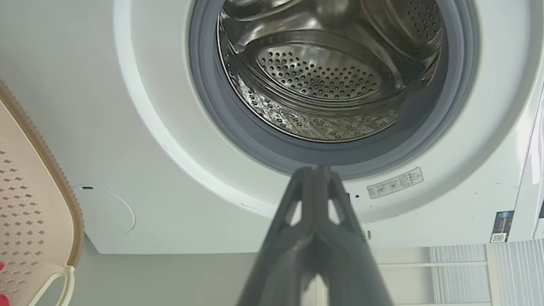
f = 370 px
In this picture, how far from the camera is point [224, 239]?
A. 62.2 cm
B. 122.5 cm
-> A
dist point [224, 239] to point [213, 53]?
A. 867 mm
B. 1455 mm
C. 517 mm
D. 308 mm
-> D
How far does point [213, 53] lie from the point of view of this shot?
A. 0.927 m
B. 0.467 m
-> B
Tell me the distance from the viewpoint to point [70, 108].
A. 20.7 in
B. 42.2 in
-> A
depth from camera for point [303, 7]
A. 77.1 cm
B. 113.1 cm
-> A
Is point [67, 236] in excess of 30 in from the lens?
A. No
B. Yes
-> A
